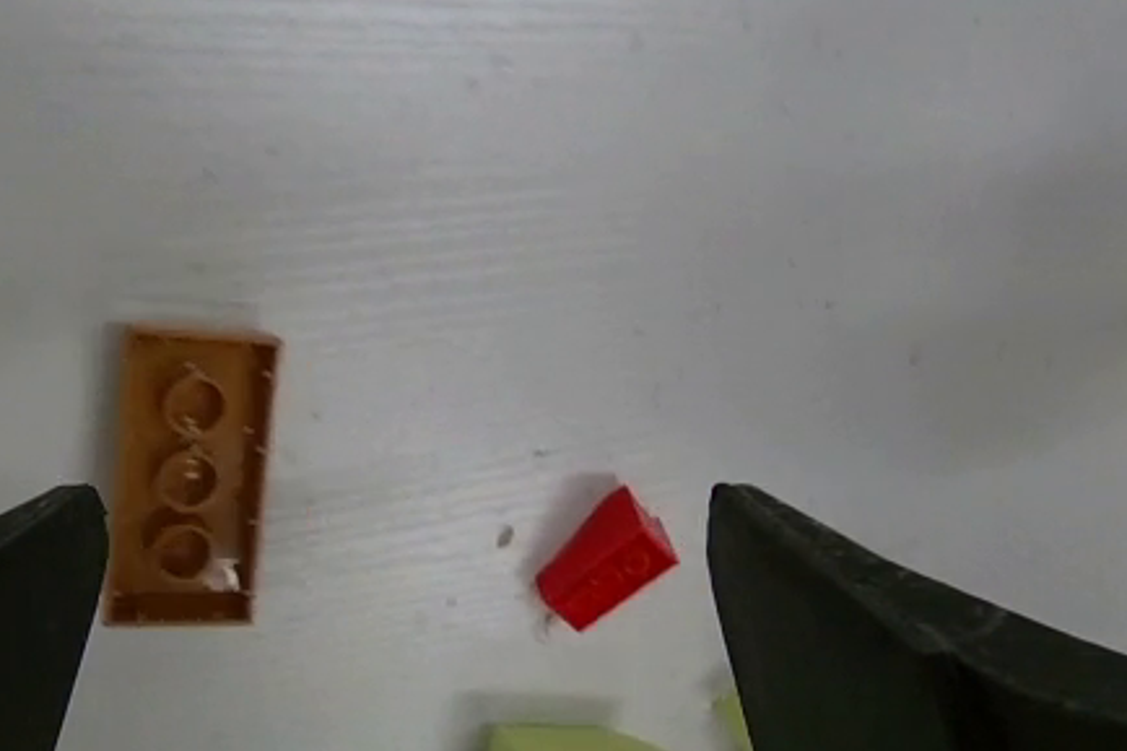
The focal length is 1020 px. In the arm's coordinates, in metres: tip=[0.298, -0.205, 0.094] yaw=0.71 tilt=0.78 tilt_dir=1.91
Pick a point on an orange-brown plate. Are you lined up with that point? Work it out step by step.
Orange-brown plate: at (190, 474)
Spot straight below the gripper: (288, 407)
Offset right in the image ≈ -0.023 m
Offset up in the image ≈ -0.012 m
Image right, in the arm's axes = (cos(yaw), sin(yaw)) = (cos(0.71), sin(0.71)) = (0.758, 0.652)
Image up, in the arm's axes = (-sin(yaw), cos(yaw)) = (-0.652, 0.758)
Move = offset right × image right + offset up × image up = -0.023 × (0.758, 0.652) + (-0.012) × (-0.652, 0.758) = (-0.010, -0.024) m
New position = tip + move = (0.298, -0.205) + (-0.010, -0.024) = (0.288, -0.229) m
Distance to move = √((-0.010)² + (-0.024)²) = 0.026 m
Lined up (within 0.02 m)? 0.026 ≥ 0.02, so no
